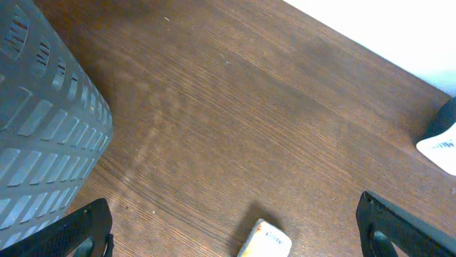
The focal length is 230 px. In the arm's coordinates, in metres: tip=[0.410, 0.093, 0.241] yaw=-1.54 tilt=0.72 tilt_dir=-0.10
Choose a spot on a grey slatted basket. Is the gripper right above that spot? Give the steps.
Grey slatted basket: at (55, 118)
Where the gripper would land: (207, 194)
Offset right in the picture ≈ -0.125 m
Offset up in the picture ≈ 0.059 m
Picture right, in the arm's axes = (cos(yaw), sin(yaw)) = (cos(-1.54), sin(-1.54)) = (0.031, -1.000)
Picture up, in the arm's axes = (-sin(yaw), cos(yaw)) = (1.000, 0.031)
Move = offset right * picture right + offset up * picture up = -0.125 * (0.031, -1.000) + 0.059 * (1.000, 0.031) = (0.055, 0.127) m
Target = tip + move = (0.410, 0.093) + (0.055, 0.127) = (0.465, 0.220) m
Length of the move = sqrt(0.055^2 + 0.127^2) = 0.138 m
Lined up (within 0.02 m)? 0.138 >= 0.02, so no
